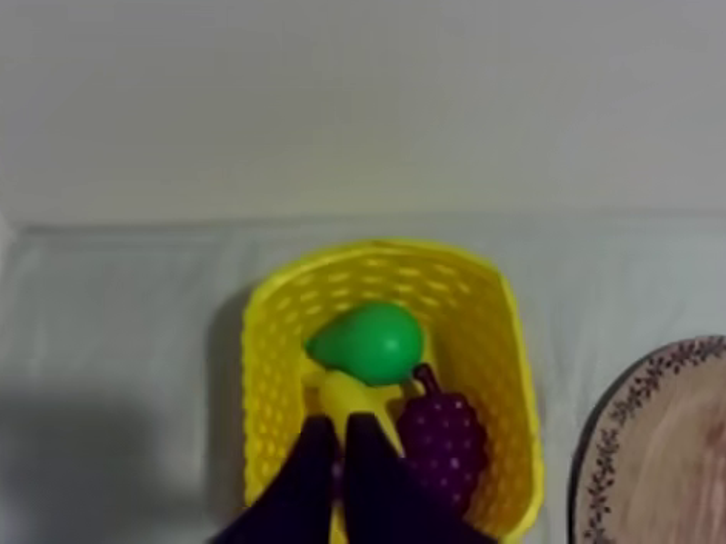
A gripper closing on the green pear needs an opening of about 8 centimetres.
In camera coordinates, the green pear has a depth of 43 centimetres.
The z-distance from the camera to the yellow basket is 42 centimetres.
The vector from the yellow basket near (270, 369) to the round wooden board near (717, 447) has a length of 39 centimetres.
